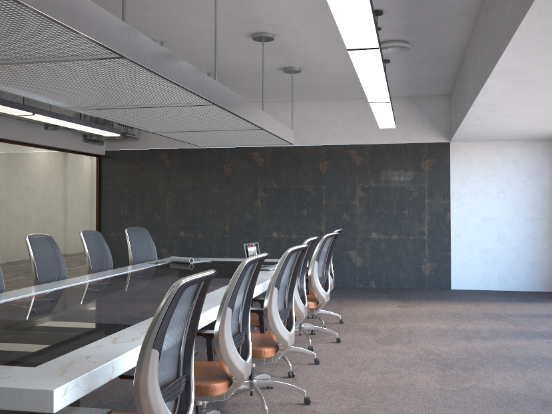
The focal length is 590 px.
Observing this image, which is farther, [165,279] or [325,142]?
[325,142]

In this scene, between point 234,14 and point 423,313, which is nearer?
point 234,14

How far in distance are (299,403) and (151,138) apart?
26.1 ft

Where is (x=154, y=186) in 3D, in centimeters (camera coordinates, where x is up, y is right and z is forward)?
(39, -232, 1134)

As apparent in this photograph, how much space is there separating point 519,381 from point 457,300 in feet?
13.7

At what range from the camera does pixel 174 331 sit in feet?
8.50

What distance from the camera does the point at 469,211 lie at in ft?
32.9

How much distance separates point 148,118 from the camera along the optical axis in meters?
5.89

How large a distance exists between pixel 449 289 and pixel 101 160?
22.8 ft

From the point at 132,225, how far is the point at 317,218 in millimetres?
3616

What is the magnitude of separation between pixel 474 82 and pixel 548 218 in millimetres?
4618

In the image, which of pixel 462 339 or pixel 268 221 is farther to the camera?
pixel 268 221

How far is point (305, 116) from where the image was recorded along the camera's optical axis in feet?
35.0

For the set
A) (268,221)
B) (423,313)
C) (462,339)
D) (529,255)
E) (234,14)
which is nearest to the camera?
(234,14)

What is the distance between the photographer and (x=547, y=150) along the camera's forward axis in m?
9.75

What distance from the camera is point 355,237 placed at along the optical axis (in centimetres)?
1048

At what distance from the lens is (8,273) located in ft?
29.7

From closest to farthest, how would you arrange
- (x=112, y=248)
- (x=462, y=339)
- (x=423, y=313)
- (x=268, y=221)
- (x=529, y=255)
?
(x=462, y=339), (x=423, y=313), (x=529, y=255), (x=268, y=221), (x=112, y=248)

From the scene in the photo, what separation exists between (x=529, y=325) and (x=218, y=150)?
247 inches

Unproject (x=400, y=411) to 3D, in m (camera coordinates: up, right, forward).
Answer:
(-1.43, 0.87, 4.13)

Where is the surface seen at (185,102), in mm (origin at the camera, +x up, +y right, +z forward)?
(884, -767, 5017)

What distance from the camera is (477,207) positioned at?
32.8 ft

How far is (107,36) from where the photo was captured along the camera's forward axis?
3194mm
